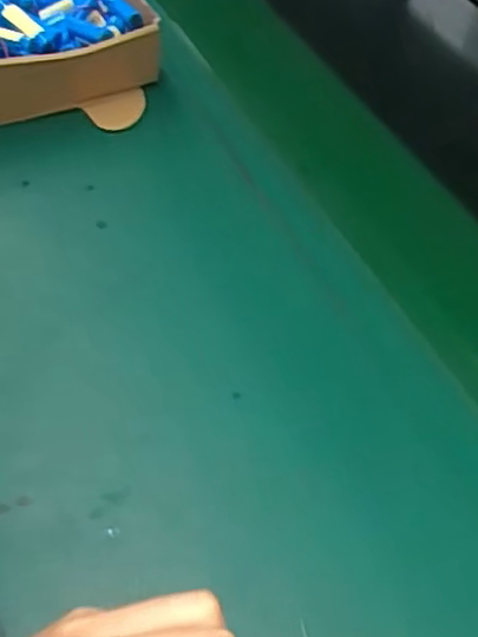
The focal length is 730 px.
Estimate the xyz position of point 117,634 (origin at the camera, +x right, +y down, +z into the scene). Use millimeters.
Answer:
(-39, 101, 237)

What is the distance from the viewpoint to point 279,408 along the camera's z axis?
514 millimetres

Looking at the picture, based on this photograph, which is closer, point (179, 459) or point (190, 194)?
point (179, 459)

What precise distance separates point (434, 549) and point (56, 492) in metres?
0.238

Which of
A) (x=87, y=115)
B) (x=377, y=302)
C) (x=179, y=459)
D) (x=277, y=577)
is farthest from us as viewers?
(x=87, y=115)

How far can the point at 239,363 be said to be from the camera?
21.32 inches

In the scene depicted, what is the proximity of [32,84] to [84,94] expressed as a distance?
61mm

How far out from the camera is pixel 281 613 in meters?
0.423

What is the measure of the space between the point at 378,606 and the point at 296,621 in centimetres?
4.9

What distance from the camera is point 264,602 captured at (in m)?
0.427

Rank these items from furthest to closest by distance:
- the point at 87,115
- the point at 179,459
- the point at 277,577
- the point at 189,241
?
1. the point at 87,115
2. the point at 189,241
3. the point at 179,459
4. the point at 277,577

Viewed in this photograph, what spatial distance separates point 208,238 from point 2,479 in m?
0.262

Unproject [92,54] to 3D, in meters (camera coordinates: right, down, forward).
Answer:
(-0.143, -0.259, 0.726)

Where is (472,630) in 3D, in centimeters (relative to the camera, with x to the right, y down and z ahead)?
(13.4, 18.0, 41.5)

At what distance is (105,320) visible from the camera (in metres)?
0.569

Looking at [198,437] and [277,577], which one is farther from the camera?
[198,437]

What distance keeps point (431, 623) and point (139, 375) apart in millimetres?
256

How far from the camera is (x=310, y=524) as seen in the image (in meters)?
0.461

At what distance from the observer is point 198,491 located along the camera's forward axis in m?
0.470

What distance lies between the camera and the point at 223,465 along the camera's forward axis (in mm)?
485

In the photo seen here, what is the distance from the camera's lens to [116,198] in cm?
66.8

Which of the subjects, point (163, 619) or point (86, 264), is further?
point (86, 264)

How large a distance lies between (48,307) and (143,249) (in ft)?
0.310
